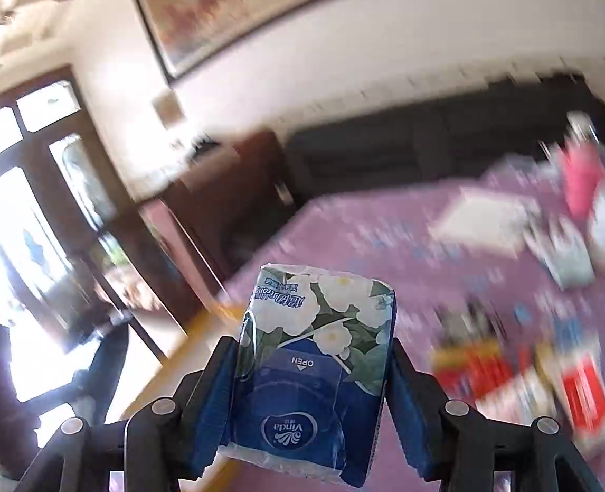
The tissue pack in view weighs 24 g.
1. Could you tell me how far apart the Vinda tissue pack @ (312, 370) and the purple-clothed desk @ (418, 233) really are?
approx 58.9 cm
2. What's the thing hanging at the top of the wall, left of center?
It's a framed picture, only partly in view.
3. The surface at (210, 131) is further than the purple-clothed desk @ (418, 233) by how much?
I'd say 172.9 cm.
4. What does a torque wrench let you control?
It lets you tighten a fastener to a specific torque.
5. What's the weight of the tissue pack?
The tissue pack weighs 24 g.
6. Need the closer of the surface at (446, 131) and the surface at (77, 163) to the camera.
The surface at (446, 131) is closest.
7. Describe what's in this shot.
A wrist or hand-held gripper camera view of a room with a cluttered table under a purple cloth, a dark sofa behind it, a glazed door on the left, and a blue floral tissue pack up close.
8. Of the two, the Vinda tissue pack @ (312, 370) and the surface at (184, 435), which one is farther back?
The Vinda tissue pack @ (312, 370), by depth.
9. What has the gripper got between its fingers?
It's holding a blue Vinda tissue pack with white flowers on it.
